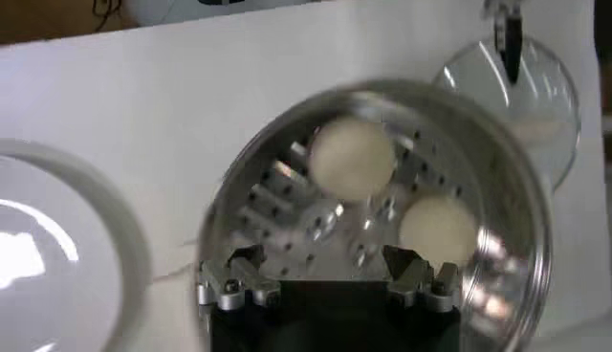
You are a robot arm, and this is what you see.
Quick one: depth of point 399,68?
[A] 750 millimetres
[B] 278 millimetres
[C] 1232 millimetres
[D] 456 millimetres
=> D
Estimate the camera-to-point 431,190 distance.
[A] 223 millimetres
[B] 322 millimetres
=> B
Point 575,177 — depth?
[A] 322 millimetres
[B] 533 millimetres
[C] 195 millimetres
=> B
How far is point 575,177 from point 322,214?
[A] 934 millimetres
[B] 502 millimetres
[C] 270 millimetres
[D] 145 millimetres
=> B
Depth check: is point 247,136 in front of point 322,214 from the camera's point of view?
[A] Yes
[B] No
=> B
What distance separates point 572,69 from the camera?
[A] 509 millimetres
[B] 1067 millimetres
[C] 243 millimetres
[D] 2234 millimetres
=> A
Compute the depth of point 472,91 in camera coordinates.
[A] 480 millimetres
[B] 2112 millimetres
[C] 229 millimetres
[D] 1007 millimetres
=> A
